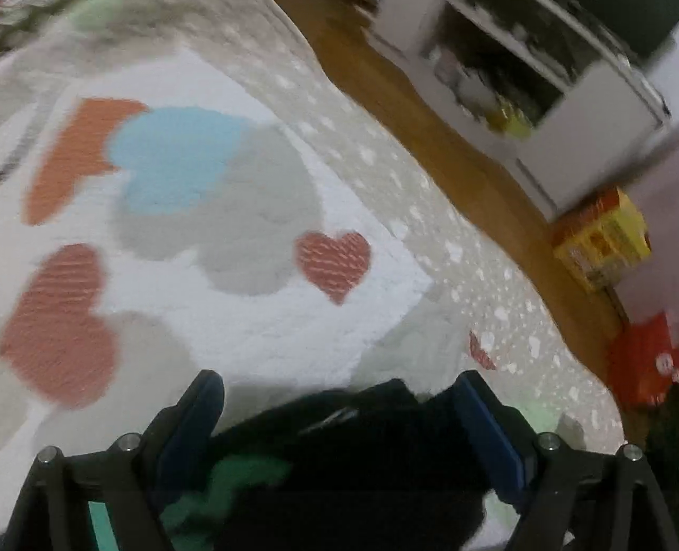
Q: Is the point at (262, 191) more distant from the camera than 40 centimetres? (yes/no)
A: no
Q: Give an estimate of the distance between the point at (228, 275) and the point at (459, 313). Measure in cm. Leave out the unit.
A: 14
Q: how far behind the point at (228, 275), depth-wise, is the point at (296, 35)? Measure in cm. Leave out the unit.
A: 8
